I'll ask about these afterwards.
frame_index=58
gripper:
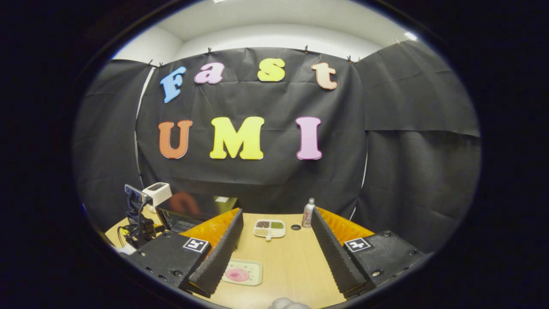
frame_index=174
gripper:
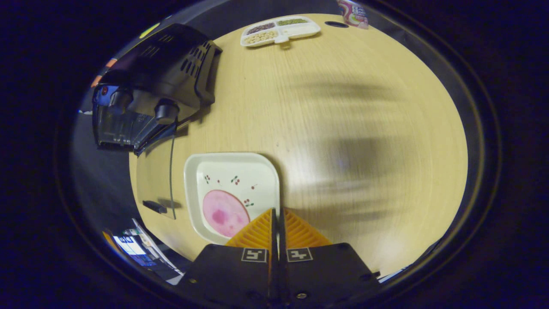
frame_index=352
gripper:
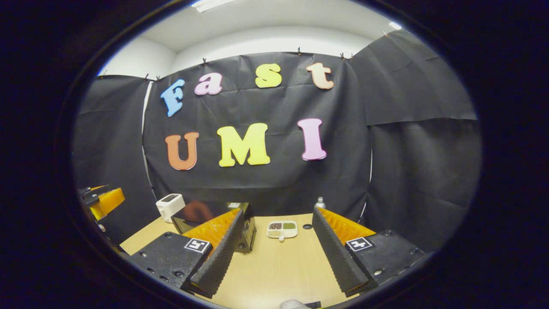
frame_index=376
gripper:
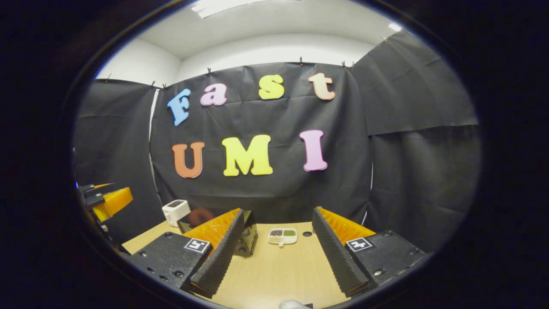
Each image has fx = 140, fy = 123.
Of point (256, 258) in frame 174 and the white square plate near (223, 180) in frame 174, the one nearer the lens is point (256, 258) in frame 174.
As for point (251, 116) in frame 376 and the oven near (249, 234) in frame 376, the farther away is point (251, 116) in frame 376.
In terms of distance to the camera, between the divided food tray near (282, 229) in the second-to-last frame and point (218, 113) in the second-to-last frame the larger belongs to point (218, 113) in the second-to-last frame.
